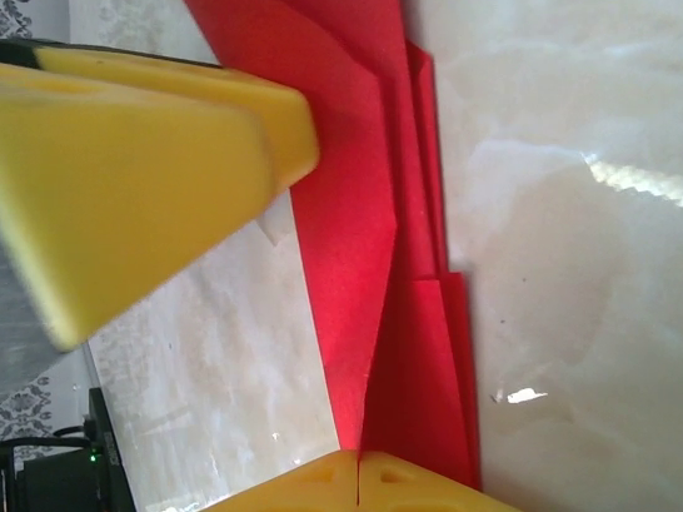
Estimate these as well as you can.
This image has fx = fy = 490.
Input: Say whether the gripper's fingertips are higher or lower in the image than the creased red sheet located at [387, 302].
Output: Lower.
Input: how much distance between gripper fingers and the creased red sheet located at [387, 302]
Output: 3.3 cm.
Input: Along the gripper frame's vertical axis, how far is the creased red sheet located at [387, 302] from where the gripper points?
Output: Up: 3.1 cm.
